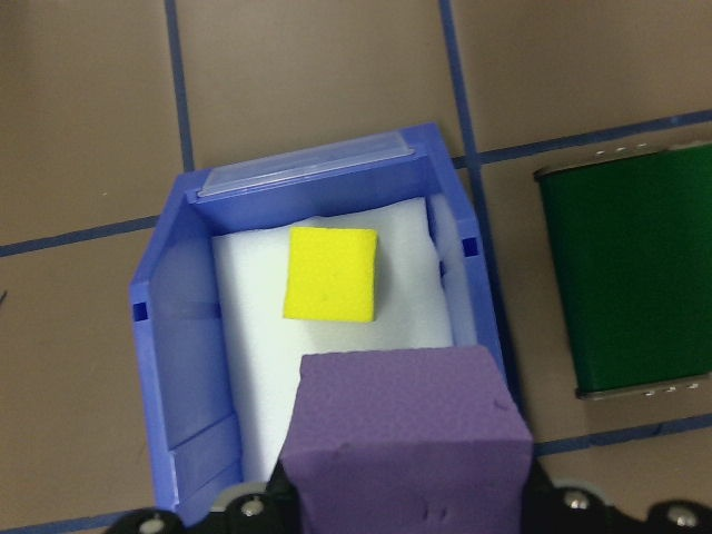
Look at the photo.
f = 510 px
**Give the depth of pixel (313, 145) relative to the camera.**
~44 centimetres

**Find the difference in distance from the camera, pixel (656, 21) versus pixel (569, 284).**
~8 centimetres

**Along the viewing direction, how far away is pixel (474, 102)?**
~43 centimetres

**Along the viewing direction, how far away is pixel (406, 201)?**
~40 centimetres

